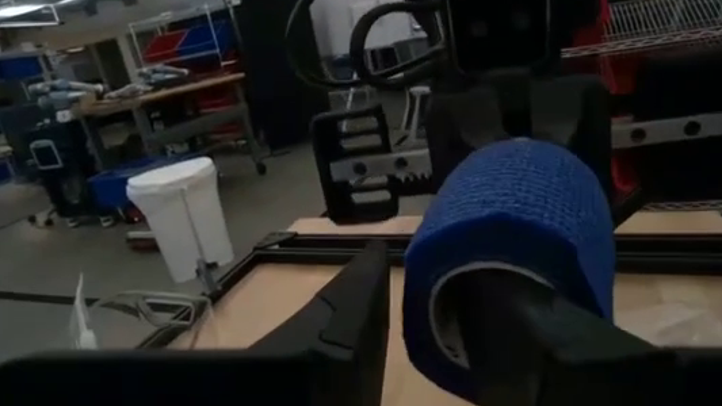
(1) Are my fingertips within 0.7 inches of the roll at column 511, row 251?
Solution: No
